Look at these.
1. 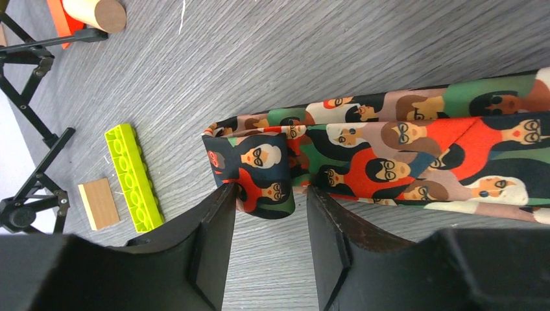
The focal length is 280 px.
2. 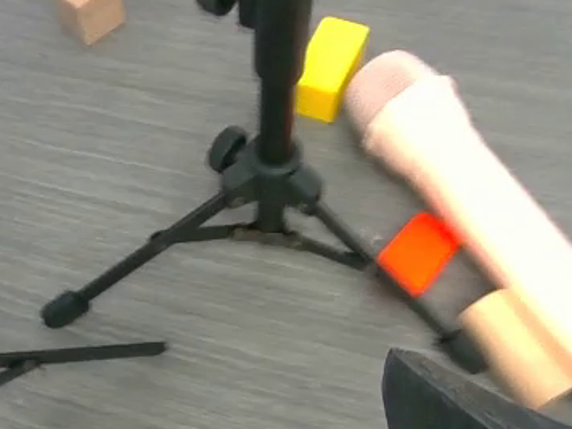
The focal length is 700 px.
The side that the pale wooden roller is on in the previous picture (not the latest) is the left.
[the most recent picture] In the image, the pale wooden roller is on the right.
